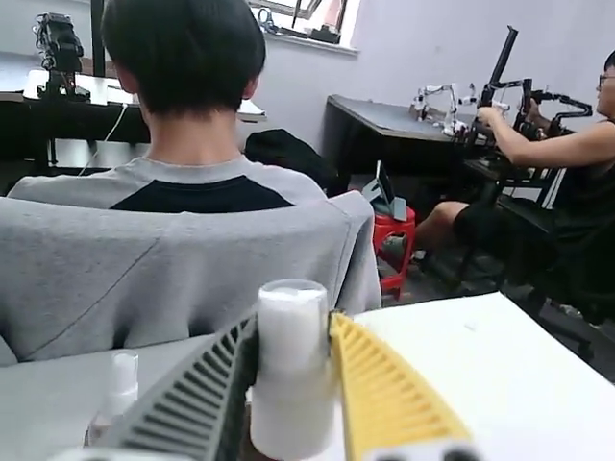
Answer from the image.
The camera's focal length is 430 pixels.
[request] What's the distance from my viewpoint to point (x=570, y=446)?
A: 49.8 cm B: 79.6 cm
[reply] A
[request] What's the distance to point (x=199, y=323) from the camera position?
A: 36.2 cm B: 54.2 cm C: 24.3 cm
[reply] B
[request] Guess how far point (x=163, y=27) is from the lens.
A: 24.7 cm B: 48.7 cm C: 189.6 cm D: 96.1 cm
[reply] B
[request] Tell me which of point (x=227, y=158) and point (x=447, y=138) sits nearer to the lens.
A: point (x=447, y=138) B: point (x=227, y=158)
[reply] B
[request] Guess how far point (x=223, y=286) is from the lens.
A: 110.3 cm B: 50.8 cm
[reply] B
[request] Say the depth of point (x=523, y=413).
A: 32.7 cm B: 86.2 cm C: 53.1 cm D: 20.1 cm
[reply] C
